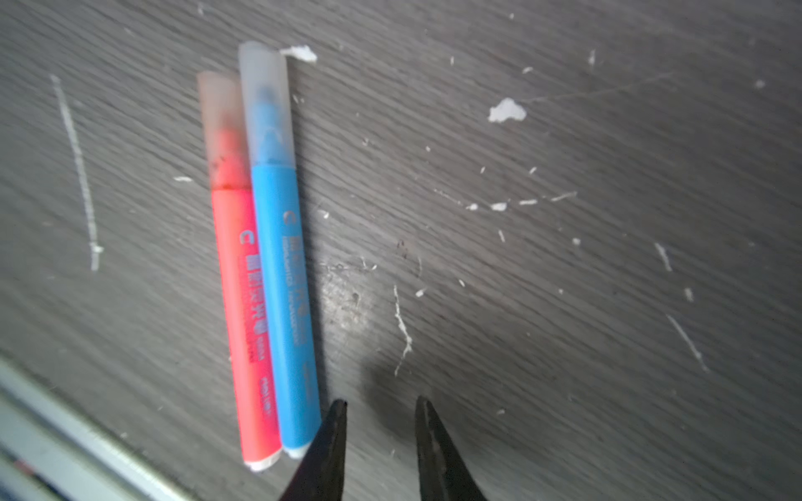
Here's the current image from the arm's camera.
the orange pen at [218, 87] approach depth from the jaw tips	4.5 cm
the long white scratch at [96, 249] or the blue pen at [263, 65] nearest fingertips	the blue pen
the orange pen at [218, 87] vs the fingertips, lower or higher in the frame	higher
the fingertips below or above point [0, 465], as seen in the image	above
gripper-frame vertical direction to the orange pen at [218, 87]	up
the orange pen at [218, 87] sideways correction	left 5.3 cm
